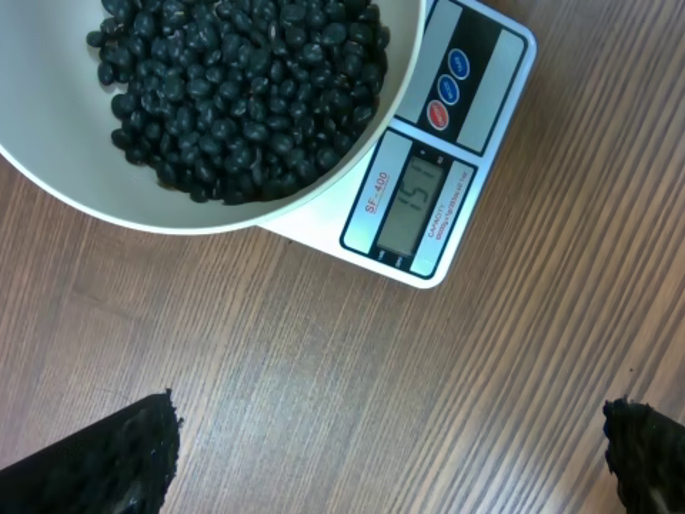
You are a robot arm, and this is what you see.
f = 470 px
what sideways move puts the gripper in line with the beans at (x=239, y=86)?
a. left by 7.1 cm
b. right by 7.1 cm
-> a
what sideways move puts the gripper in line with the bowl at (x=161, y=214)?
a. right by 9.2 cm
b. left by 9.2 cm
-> b
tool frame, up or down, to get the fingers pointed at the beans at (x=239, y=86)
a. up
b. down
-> a
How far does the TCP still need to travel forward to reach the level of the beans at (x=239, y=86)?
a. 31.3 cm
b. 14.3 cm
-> b
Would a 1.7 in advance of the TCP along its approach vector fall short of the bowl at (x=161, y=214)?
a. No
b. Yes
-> b
